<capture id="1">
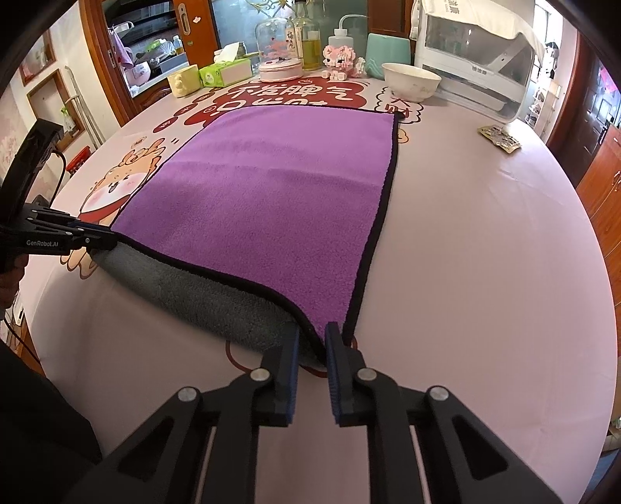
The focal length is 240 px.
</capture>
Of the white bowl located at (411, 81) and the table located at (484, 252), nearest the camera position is the table.
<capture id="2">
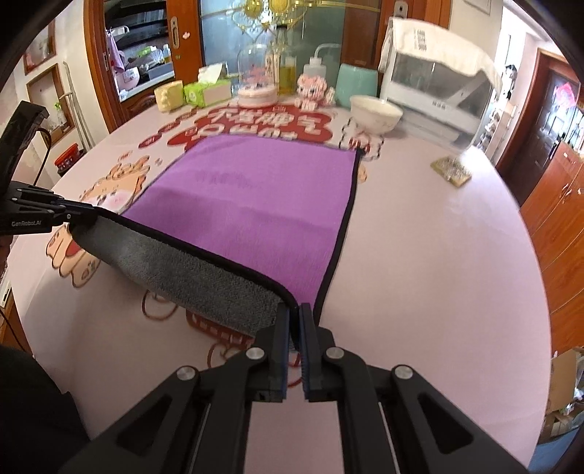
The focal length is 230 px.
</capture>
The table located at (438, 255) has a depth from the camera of 23.0 centimeters.
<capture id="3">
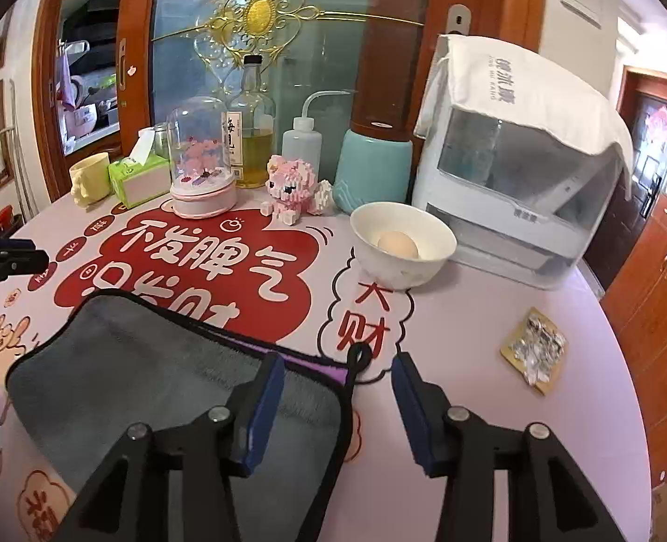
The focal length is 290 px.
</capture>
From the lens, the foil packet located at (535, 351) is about 24.6 centimeters away.
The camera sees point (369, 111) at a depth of 44.3 centimeters.
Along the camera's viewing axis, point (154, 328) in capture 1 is 15.3 centimeters out.
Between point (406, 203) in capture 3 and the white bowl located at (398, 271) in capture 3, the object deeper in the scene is point (406, 203) in capture 3.
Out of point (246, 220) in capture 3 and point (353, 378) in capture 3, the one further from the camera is point (246, 220) in capture 3.
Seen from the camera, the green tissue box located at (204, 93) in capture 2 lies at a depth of 46.1 centimeters.
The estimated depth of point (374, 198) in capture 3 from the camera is 39.7 centimeters.
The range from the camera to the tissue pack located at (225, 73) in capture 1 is 41.9 centimeters.
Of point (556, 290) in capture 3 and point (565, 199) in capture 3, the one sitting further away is point (556, 290) in capture 3.
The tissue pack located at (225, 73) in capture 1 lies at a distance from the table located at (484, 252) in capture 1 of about 65.0 centimeters.
